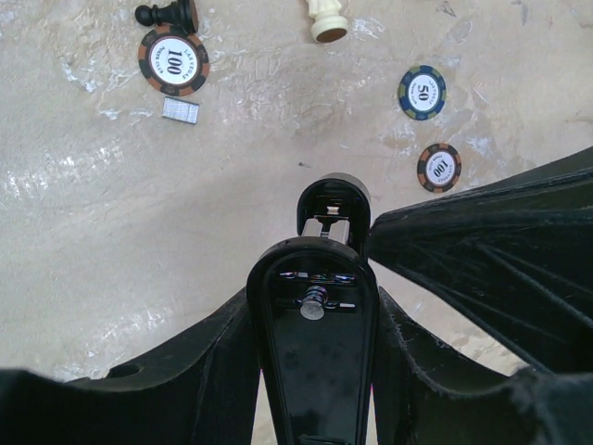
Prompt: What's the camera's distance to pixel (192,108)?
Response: 25.7 cm

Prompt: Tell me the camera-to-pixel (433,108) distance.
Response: 29.5 cm

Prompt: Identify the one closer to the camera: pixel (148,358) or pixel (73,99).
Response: pixel (148,358)

